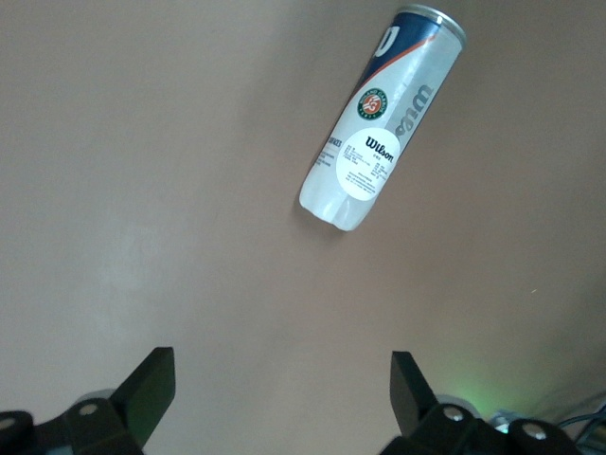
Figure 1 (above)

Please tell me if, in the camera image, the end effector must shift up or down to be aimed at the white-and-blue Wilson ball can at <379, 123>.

Up

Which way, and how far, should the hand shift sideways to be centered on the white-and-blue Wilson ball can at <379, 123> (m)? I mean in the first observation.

0.078 meters to the right

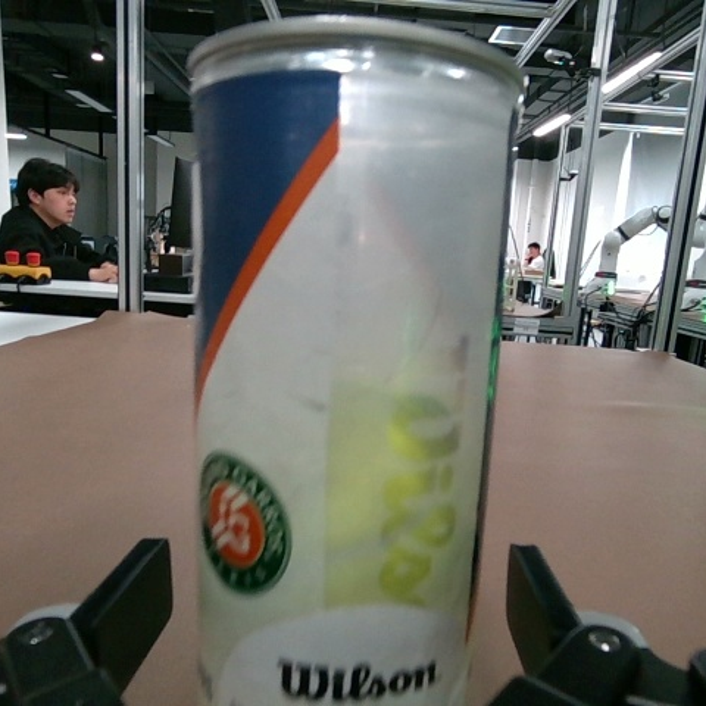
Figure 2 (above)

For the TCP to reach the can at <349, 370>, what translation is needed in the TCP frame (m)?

0.006 meters to the right / 0.065 meters up / 0.051 meters back

